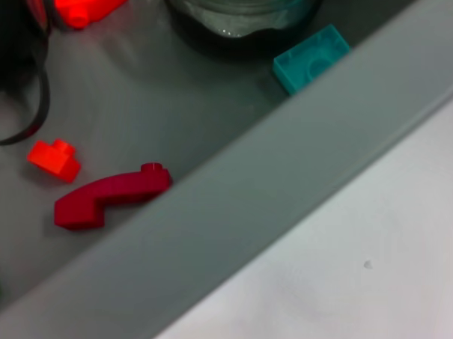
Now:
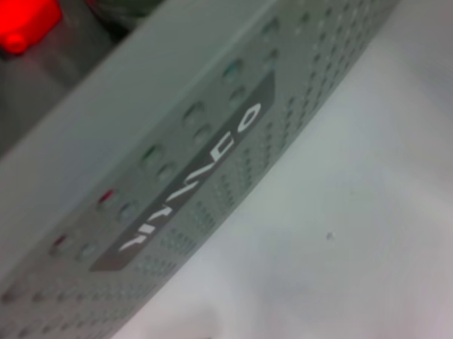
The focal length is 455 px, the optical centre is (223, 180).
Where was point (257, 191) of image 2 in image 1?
hidden
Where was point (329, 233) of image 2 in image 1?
[367, 262]
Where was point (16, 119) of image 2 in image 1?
[67, 94]
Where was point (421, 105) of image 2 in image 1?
out of view
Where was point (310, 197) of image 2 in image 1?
[352, 221]
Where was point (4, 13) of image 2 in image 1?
out of view
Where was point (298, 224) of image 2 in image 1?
[336, 246]
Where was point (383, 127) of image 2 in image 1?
[436, 162]
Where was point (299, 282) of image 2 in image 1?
[330, 305]
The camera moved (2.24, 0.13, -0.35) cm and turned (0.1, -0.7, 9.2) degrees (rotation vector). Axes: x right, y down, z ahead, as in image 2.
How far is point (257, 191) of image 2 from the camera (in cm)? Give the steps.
Same point in image 1: hidden, so can't triangulate
Depth by eye ≈ 20.6 cm
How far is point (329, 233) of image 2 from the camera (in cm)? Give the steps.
Same point in image 1: (367, 262)
Lens distortion: small
Without the rotation = (367, 262) rotated by (-0.1, 0.7, -9.2) degrees = (385, 239)
Parallax in x = 385 - 329 = 56 px
Pixels from centre = 385 - 223 = 162 px
Depth = (focal length * move right - pixels from centre * move ahead) / parallax = (455 * 2.24 - 162 * (-0.35)) / 56 = (1019.2 - (-56.7)) / 56 = 1075.9 / 56 = 19.2 cm
